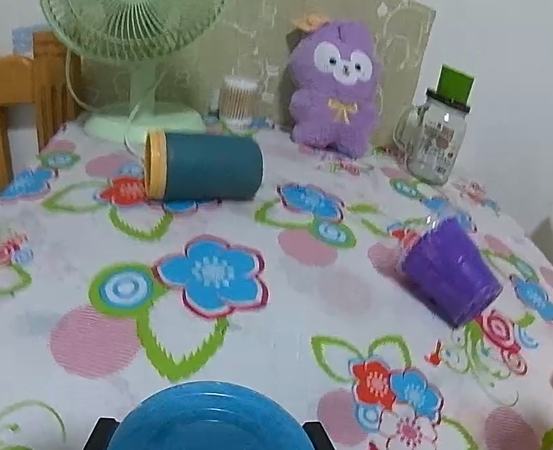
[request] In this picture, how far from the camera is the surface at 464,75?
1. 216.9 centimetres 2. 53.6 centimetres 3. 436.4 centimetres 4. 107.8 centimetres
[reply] 2
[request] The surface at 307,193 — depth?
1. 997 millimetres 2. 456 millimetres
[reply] 2
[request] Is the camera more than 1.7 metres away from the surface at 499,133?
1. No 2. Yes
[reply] 1
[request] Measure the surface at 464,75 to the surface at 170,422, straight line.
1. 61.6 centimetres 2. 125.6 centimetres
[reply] 1
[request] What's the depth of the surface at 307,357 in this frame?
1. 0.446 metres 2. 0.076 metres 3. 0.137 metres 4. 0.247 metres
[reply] 4
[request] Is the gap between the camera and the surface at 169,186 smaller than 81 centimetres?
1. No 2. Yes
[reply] 2
